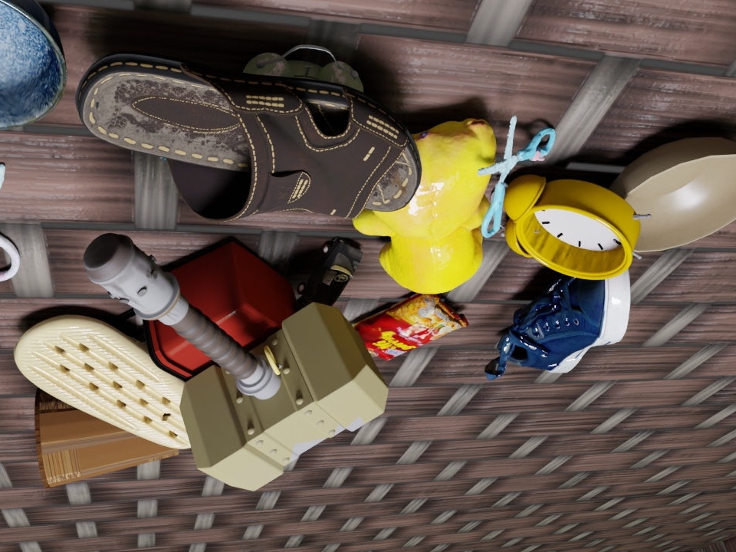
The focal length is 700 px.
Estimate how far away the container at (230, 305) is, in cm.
76.4
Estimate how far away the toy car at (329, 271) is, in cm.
75.5
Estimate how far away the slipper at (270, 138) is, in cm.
51.3
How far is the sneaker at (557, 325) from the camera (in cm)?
84.7
